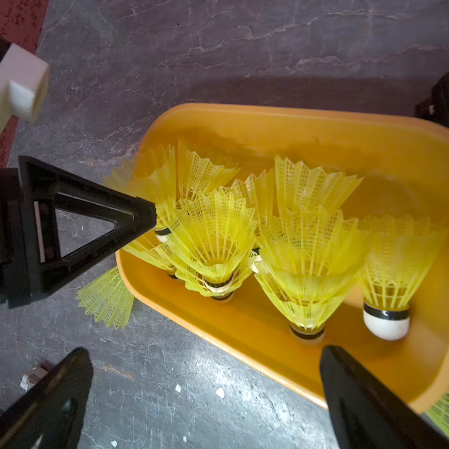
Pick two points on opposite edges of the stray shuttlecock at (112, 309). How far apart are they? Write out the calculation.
Real size ~ 5.8 cm
Opposite edges: (94, 280), (124, 327)
Size in pixels = sqrt((124 - 94)**2 + (327 - 280)**2) = 56 px
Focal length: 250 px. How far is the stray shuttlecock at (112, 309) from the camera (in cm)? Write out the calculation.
Depth = focal length * real size / size in pixels = 250 * 5.8 / 56 = 25.9 cm
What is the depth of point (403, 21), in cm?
20.6
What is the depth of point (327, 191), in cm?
17.1
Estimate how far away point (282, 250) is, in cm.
16.7
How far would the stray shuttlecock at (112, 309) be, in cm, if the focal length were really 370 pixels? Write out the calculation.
Depth = focal length * real size / size in pixels = 370 * 5.8 / 56 = 38.3 cm
